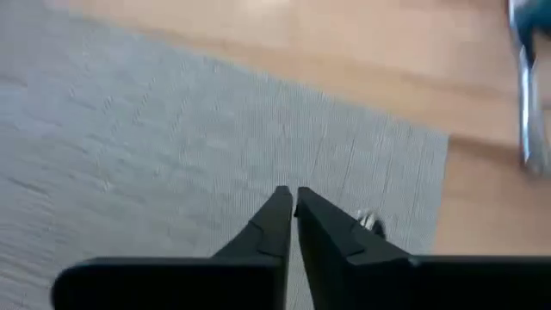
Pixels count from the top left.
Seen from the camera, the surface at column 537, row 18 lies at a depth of 0.258 metres.
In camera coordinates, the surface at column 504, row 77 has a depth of 0.243 metres.
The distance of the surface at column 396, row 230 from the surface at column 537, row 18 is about 0.244 metres.
